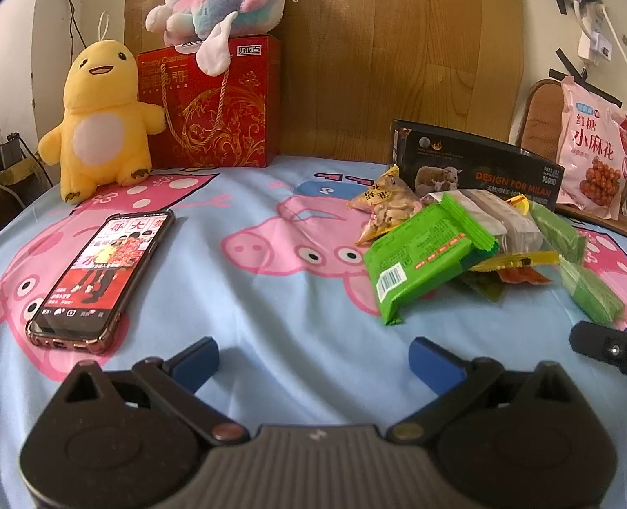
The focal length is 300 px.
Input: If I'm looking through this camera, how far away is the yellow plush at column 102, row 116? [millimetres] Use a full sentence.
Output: The camera depth at the yellow plush at column 102, row 116 is 282 millimetres.
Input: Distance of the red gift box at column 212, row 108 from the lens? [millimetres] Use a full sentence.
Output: The estimated depth of the red gift box at column 212, row 108 from the camera is 372 millimetres.
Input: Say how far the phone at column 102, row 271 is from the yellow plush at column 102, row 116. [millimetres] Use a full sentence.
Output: A straight line from the phone at column 102, row 271 to the yellow plush at column 102, row 116 would be 238 millimetres long.
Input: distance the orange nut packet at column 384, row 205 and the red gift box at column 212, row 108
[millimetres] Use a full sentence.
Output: The real-world distance between the orange nut packet at column 384, row 205 and the red gift box at column 212, row 108 is approximately 293 millimetres.
